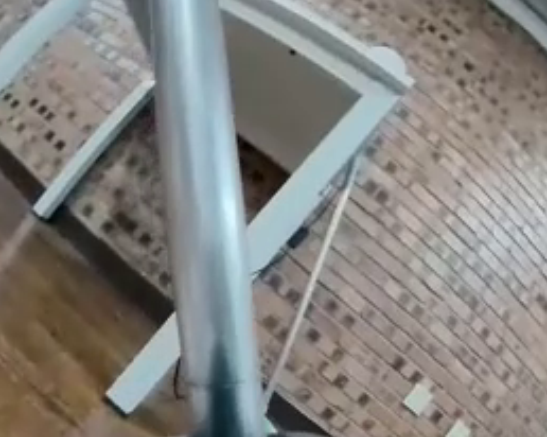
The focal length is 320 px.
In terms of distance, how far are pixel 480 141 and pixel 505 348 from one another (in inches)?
32.40

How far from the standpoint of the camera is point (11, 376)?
0.870 feet

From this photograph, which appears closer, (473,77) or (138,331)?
(138,331)

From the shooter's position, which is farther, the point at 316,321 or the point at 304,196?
the point at 316,321

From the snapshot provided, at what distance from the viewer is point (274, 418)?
2.974ft

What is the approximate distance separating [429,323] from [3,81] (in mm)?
1429

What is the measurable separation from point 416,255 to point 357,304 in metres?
0.281

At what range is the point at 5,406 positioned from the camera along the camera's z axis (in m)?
0.221

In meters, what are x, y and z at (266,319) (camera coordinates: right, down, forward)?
(-0.019, 0.323, 0.996)

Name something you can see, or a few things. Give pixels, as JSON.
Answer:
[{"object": "pole", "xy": [191, 166]}]

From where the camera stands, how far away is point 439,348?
103.5 cm

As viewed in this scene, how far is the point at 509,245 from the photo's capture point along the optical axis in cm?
116.3

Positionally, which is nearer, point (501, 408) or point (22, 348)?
point (22, 348)

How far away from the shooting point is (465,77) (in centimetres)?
132.2

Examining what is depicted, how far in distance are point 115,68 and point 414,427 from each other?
176.9 cm

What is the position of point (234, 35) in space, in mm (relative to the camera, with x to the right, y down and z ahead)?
(-74, -397, 659)

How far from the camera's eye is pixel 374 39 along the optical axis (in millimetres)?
1312

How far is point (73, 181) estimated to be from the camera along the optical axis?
99.3 cm
